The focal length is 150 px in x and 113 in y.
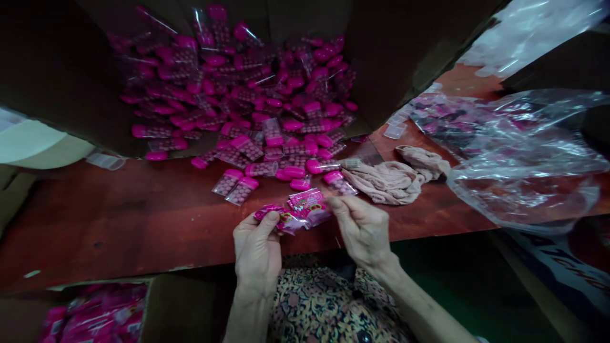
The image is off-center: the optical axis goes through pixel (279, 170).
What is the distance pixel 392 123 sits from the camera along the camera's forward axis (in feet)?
1.207

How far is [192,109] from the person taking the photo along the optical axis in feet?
1.194

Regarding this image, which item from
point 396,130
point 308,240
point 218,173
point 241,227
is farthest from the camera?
point 396,130

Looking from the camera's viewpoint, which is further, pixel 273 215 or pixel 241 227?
pixel 241 227

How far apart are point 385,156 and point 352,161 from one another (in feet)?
0.327

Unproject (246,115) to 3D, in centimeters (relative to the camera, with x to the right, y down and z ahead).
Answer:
(-8.7, -19.2, 39.6)

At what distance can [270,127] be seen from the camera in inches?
12.08

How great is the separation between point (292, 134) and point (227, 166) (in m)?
0.173

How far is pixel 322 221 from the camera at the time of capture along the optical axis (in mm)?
261

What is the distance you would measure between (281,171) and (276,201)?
0.249 feet

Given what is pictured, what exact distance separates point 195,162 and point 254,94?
9.58 inches

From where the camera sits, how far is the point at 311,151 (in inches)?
11.37

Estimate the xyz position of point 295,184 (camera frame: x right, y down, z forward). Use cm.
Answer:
(3.0, 3.5, 28.7)

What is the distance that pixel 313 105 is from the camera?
0.339 m

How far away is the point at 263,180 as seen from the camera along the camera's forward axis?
0.304 meters

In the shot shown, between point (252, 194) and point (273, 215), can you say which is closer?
point (273, 215)

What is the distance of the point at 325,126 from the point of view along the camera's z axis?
322 mm

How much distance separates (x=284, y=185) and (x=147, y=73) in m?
0.414

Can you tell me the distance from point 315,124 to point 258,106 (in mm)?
147

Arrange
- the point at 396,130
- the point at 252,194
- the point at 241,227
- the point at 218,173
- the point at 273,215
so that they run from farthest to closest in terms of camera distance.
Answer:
the point at 396,130 → the point at 218,173 → the point at 252,194 → the point at 241,227 → the point at 273,215

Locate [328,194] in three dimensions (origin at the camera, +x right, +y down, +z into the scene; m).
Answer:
(0.093, 0.061, 0.287)

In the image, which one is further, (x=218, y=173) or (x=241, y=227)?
(x=218, y=173)

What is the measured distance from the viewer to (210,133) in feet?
1.191
